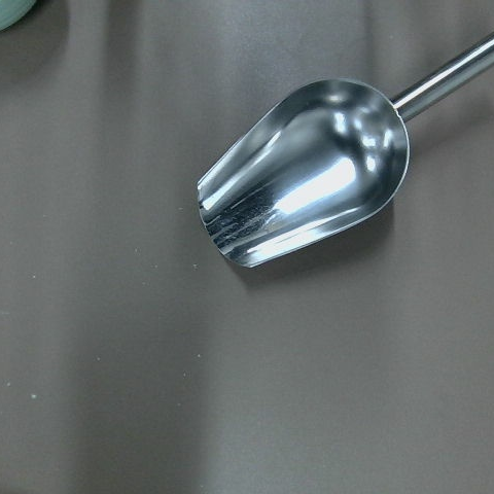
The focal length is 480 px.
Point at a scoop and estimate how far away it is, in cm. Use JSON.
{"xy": [320, 165], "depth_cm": 32.8}
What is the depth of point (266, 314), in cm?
33.8
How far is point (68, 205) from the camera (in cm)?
34.7
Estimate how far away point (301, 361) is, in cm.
33.4
